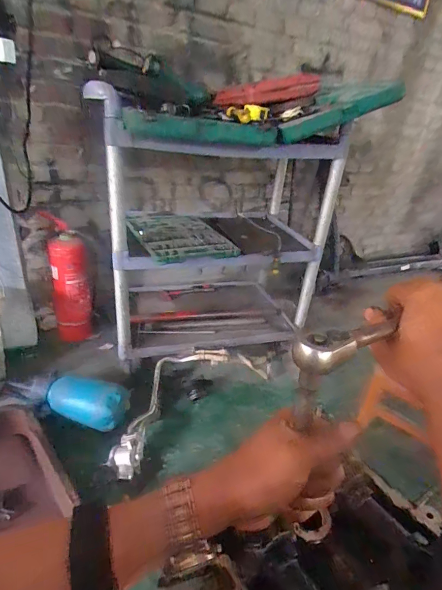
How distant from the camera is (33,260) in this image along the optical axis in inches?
48.35

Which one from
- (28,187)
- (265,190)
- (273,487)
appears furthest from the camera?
(265,190)

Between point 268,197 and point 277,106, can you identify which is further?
point 268,197

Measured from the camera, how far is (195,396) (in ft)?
3.656

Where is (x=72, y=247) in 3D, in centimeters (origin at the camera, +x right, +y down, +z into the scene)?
(-50.8, -16.2, 116.9)

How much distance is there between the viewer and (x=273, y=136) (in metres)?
0.939

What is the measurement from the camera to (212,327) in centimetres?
124.5

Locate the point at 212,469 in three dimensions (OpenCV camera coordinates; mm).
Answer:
(-6, 128, 251)

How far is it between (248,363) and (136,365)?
1.271 ft

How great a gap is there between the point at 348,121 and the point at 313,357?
37.90 inches

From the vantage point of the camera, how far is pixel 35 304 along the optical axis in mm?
1208

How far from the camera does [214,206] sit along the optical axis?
151.0 cm

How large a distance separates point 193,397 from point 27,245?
774 millimetres

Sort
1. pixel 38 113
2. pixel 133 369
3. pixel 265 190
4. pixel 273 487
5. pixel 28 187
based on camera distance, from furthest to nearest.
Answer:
pixel 265 190 → pixel 133 369 → pixel 28 187 → pixel 38 113 → pixel 273 487

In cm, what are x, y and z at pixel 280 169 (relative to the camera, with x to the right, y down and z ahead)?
(23.0, -48.3, 132.0)

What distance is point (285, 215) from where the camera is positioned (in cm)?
161.9

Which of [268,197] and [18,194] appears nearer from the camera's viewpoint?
[18,194]

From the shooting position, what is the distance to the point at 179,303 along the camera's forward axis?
4.915ft

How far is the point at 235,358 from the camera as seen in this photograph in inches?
46.57

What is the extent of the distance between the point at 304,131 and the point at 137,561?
98.9 cm

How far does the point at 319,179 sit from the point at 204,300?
74.1cm

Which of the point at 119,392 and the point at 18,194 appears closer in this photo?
the point at 119,392

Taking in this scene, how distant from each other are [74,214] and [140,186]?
278mm
